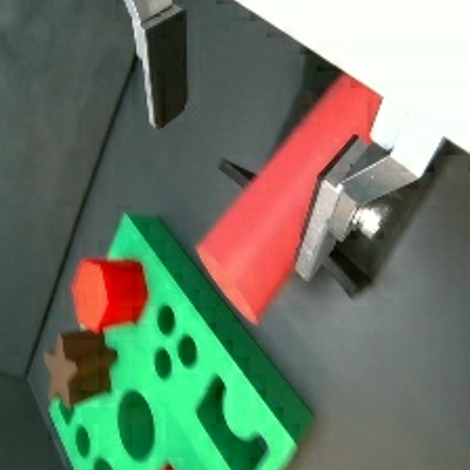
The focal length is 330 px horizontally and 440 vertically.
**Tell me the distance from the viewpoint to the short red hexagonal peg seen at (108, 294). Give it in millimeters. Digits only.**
284

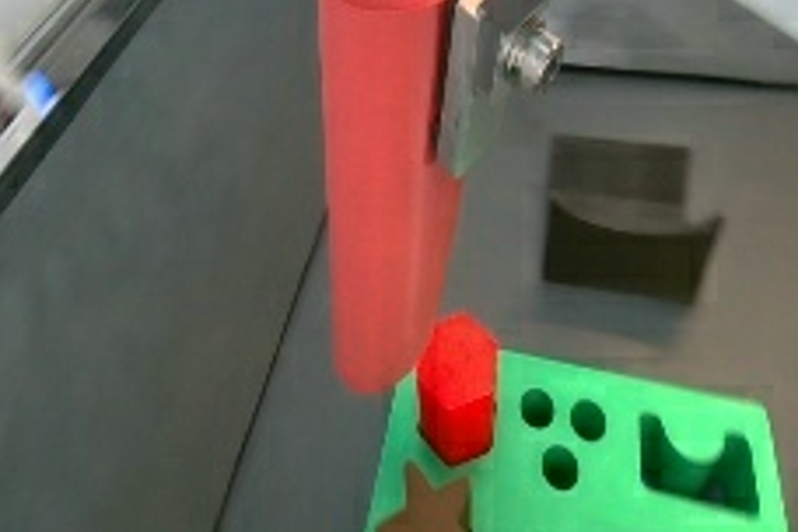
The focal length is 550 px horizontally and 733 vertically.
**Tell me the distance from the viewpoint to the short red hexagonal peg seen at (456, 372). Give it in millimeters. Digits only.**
322

